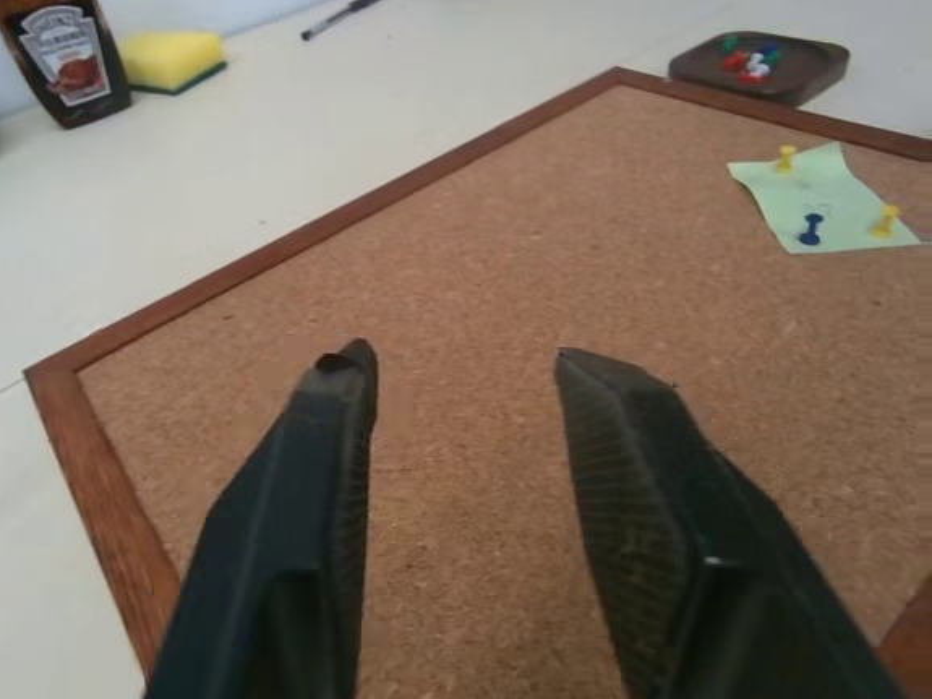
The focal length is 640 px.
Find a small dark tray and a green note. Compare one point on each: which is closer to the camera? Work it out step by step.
Small dark tray: at (811, 67), depth ≈ 38.7 cm
Green note: at (822, 187), depth ≈ 29.0 cm
Compare the depths: 29.0 < 38.7
Answer: green note
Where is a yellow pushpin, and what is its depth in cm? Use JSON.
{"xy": [884, 229], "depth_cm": 26.0}
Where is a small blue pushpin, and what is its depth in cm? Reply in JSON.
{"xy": [814, 219], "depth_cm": 25.8}
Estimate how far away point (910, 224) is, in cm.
26.3
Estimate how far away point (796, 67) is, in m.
0.388
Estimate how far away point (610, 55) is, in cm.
46.5
